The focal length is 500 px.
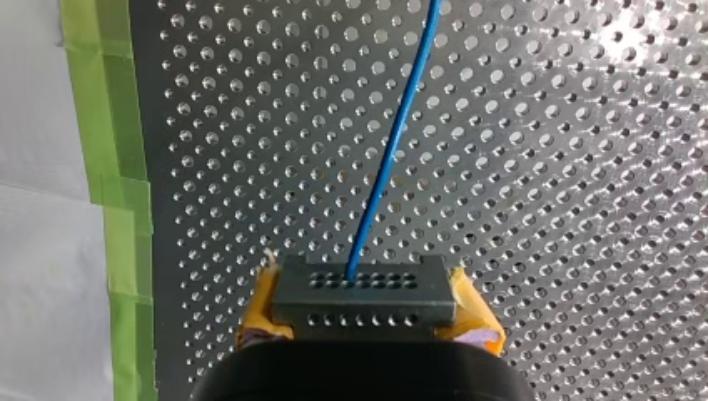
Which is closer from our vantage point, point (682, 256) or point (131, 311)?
point (682, 256)

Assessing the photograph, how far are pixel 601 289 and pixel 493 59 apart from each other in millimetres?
197

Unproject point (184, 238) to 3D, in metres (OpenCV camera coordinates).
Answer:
(-0.140, 0.019, 0.411)

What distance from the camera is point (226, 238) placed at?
0.407 m

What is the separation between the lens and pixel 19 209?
419 millimetres

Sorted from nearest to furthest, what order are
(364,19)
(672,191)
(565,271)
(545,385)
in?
(364,19), (672,191), (565,271), (545,385)

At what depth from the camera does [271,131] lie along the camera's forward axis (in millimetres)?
369

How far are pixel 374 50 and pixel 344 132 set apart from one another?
0.060m

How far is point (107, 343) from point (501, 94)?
0.402m

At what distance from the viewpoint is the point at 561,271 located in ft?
1.271

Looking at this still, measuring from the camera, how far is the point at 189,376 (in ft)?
1.532

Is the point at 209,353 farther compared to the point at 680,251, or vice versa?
the point at 209,353

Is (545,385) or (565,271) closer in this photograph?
(565,271)

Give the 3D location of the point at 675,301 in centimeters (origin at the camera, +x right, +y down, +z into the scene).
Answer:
(24.5, 6.7, 38.7)

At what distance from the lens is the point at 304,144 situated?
1.214ft

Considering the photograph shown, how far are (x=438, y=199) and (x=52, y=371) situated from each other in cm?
40.9

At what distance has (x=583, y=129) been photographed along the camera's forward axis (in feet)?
1.134

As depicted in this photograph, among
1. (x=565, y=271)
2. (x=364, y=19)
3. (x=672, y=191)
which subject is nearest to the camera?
(x=364, y=19)

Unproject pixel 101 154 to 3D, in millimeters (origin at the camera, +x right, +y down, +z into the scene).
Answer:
(-197, -46, 390)

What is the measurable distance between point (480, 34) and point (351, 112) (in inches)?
3.92

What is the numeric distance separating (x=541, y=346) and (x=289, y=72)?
29.4 cm

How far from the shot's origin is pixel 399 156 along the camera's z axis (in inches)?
14.40

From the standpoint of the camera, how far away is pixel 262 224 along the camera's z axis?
1.309ft
